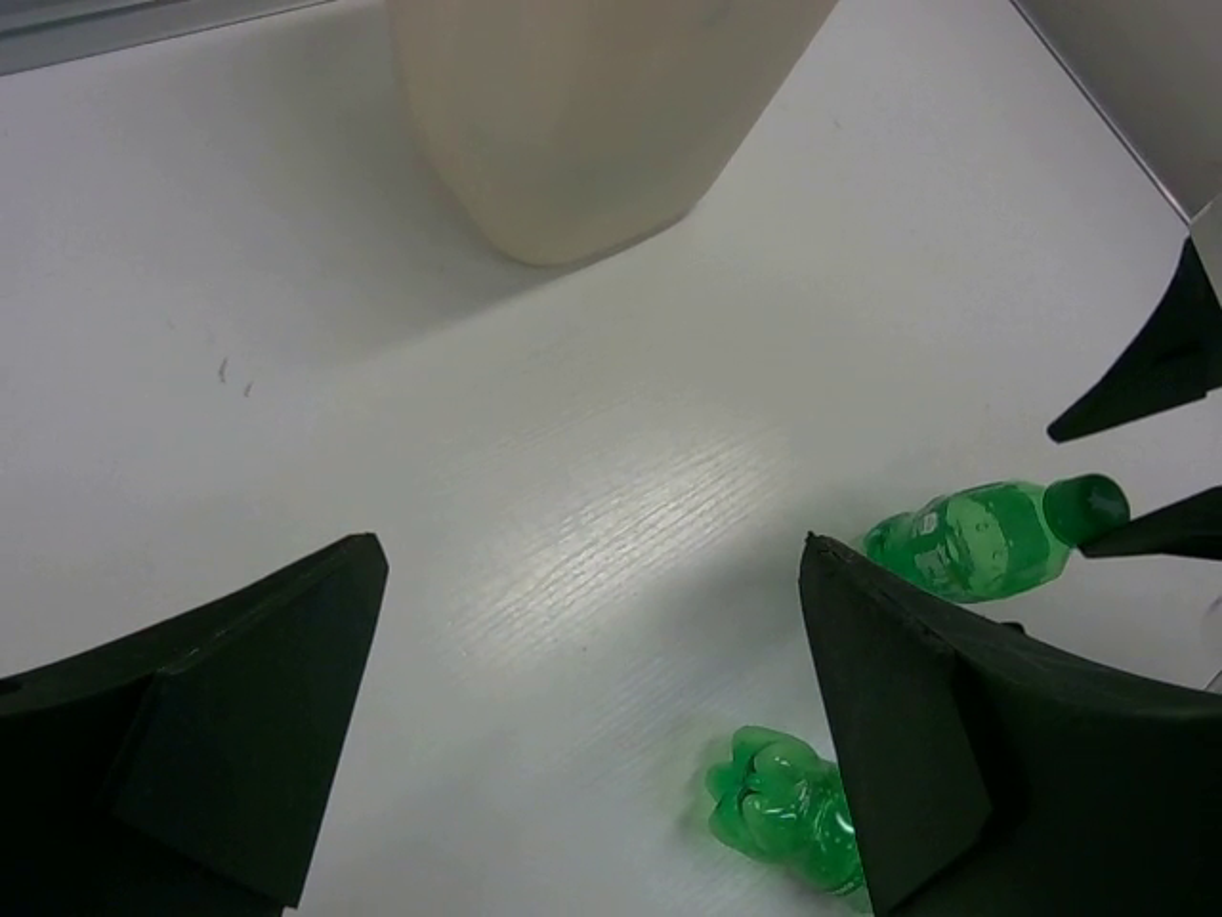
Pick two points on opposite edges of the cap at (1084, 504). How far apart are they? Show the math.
Physical size ≈ 2.8 cm
Opposite edges: (1073, 477), (1097, 536)
Size in pixels = √((1097 - 1073)² + (536 - 477)²) = 64 px
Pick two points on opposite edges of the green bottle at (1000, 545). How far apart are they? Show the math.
Physical size ≈ 5.5 cm
Opposite edges: (985, 485), (1012, 594)
Size in pixels = √((1012 - 985)² + (594 - 485)²) = 112 px
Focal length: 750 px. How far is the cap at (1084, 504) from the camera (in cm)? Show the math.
Depth = focal length · physical size / size in pixels = 750 · 2.8 / 64 = 32.8 cm
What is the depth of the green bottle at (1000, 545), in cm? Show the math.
Depth = focal length · physical size / size in pixels = 750 · 5.5 / 112 = 36.8 cm
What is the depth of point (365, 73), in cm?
48.3
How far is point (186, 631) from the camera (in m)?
0.095
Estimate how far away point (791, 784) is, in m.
0.358
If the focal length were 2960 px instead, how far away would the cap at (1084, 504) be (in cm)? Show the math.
Depth = focal length · physical size / size in pixels = 2960 · 2.8 / 64 = 129.5 cm
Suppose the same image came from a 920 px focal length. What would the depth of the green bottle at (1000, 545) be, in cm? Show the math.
Depth = focal length · physical size / size in pixels = 920 · 5.5 / 112 = 45.2 cm
